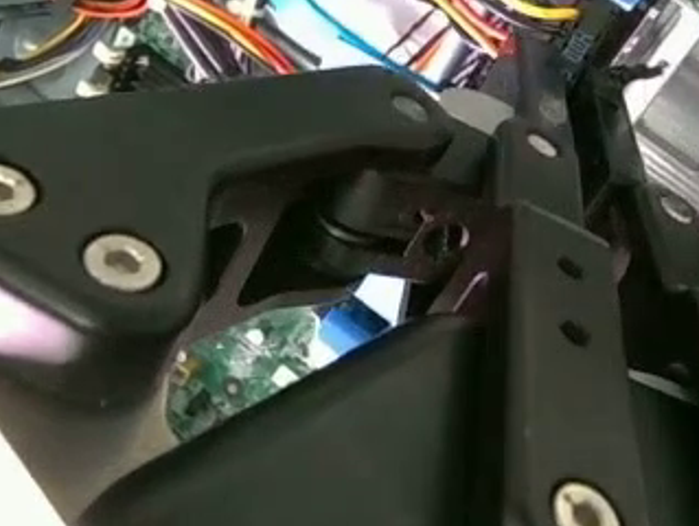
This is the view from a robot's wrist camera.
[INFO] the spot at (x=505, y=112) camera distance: 0.128 meters
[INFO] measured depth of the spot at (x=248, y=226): 0.097 meters
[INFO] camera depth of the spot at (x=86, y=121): 0.086 meters
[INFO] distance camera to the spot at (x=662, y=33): 0.158 meters
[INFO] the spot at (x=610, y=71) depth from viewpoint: 0.159 meters
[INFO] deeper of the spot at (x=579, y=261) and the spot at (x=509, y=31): The spot at (x=509, y=31)
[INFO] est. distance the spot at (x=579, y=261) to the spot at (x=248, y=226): 0.036 meters
